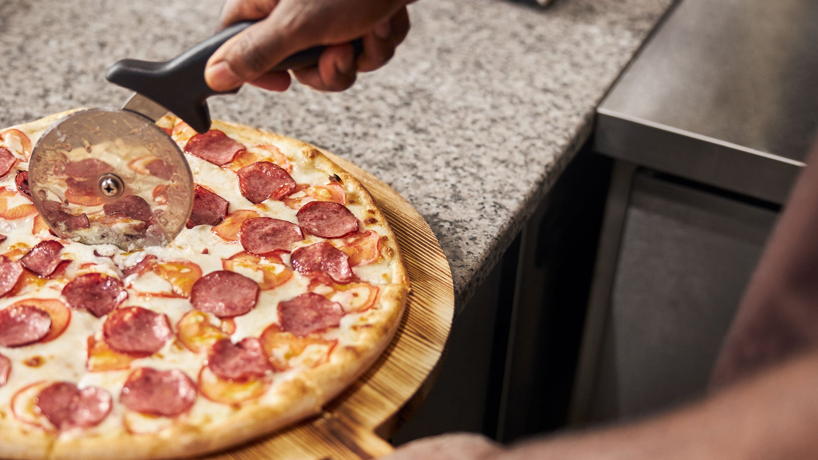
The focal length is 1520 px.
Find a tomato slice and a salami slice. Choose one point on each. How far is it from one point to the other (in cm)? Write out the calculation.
Tomato slice: at (293, 348), depth ≈ 91.5 cm
Salami slice: at (158, 392), depth ≈ 87.4 cm
Gap across the image ≈ 8.0 cm
Depth gap = 91.5 - 87.4 = 4.1 cm
Distance = √(gap across the image² + depth gap²) = √(8.0² + 4.1²) = 9.0 cm
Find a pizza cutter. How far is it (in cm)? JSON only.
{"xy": [132, 153], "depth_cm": 96.7}
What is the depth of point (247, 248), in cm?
98.9
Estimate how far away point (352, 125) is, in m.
1.167
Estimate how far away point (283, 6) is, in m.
0.950
